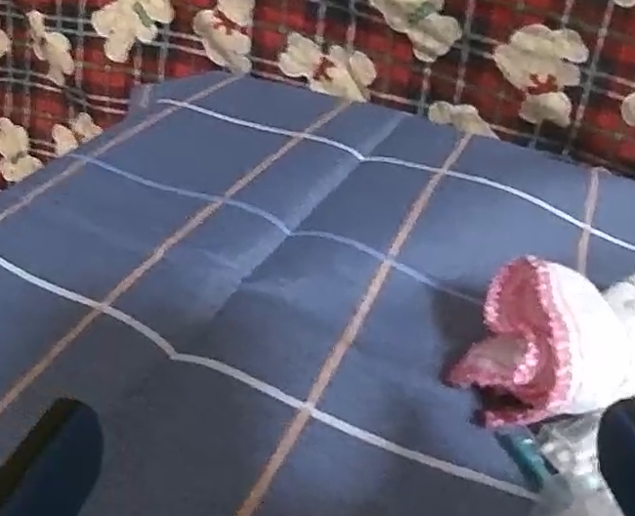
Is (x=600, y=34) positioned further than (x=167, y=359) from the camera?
Yes

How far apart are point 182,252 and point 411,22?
0.22 meters

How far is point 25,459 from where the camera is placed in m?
0.08

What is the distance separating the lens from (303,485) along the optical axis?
172mm

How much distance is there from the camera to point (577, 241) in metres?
0.30

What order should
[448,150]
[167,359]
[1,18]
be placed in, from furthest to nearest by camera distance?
[1,18], [448,150], [167,359]

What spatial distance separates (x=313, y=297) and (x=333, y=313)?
1.1 cm

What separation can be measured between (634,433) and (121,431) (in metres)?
0.15

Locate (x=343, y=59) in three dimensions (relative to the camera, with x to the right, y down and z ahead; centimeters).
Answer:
(1.8, -14.3, 41.5)

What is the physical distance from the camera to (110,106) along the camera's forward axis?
50.0cm

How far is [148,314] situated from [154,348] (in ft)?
0.06

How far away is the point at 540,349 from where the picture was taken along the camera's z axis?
0.17 meters

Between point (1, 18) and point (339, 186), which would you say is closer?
point (339, 186)

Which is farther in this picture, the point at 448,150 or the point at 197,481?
the point at 448,150

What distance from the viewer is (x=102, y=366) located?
0.20 meters

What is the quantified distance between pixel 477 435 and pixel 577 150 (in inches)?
9.99

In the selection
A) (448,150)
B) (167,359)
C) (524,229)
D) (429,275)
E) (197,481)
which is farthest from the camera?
(448,150)

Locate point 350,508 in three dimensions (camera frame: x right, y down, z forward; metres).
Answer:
(0.009, 0.075, 0.167)

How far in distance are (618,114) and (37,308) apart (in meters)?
0.34

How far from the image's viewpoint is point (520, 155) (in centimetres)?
36.2

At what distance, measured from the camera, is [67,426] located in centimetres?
9.6

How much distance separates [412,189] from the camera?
31.6 centimetres

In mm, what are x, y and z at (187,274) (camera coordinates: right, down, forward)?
(-54, 7, 242)
